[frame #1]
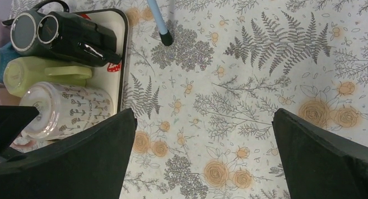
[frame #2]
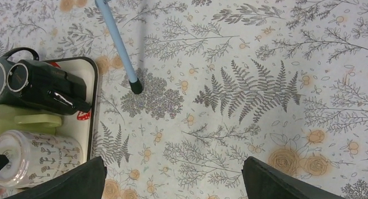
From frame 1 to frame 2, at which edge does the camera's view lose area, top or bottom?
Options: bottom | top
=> bottom
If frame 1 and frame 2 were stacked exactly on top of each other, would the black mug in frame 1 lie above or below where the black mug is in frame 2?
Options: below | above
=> above
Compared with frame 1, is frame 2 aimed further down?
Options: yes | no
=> no
